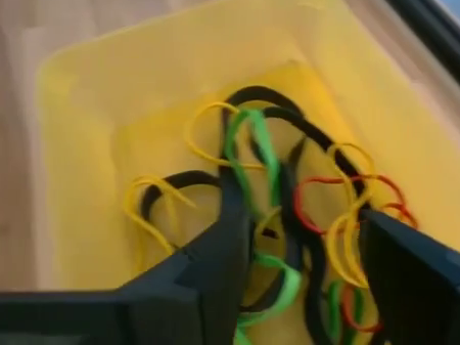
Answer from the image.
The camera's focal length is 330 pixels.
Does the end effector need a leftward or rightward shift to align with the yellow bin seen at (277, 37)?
Left
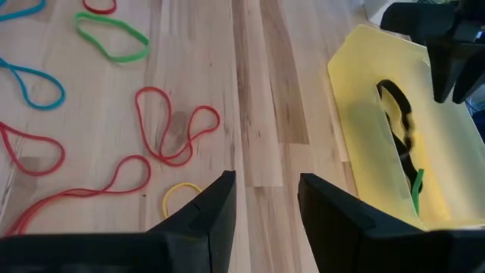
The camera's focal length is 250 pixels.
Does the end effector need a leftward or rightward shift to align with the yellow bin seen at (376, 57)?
Right
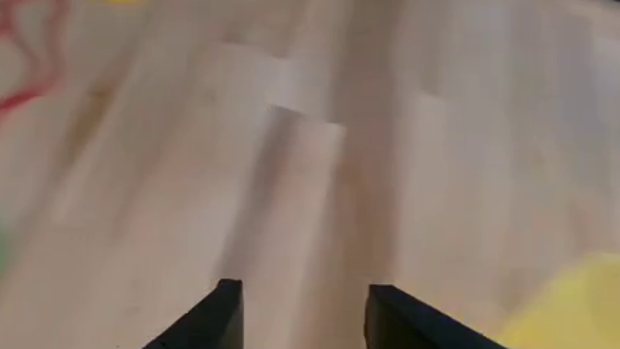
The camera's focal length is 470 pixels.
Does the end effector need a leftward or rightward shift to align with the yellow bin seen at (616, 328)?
Right
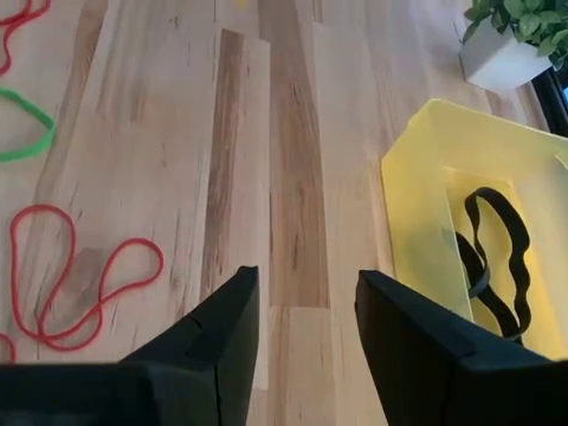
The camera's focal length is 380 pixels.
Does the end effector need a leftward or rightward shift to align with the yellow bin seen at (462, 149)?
Right
